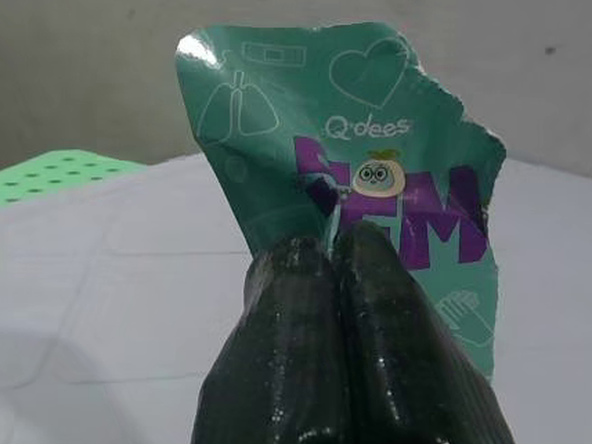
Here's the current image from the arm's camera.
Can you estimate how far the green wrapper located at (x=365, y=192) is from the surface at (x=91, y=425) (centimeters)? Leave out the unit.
14.5
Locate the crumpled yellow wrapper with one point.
not in this picture
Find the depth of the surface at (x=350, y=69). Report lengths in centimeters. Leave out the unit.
12.8
